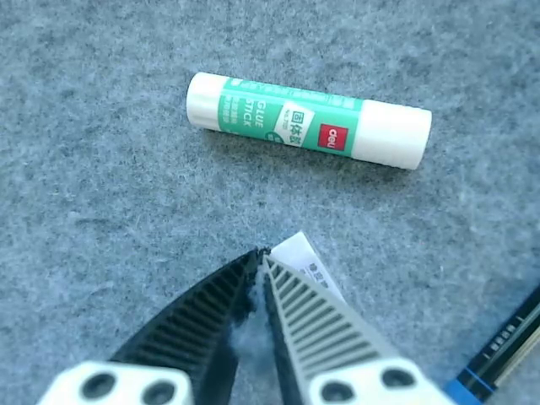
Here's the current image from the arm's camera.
[request] How far is the spot at 516,245 located from the spot at 456,69 (centimetres)? Roughly is fine.
[reply] 6 cm or so.
[request] How far off is the spot at 168,228 from whoever took this picture (centimetres)? Roughly is fine.
[reply] It's 15 cm away.
[request] Measure the straight-line distance from the spot at 69,272 to the spot at 251,87. I need it in centimetres. Roughly is fine.
[reply] About 10 cm, straight-line.
[request] Along the viewing direction, how far away is the spot at 380,264 (centimetres)? Roughly is fine.
[reply] The depth is 13 cm.
[request] In this picture, how far from the camera is the spot at 69,272 (centimetres)? Roughly is fine.
[reply] It's 15 cm away.
[request] camera to the spot at 251,87 distance pls
I need it in centimetres. Roughly is fine.
[reply] 13 cm from the camera.
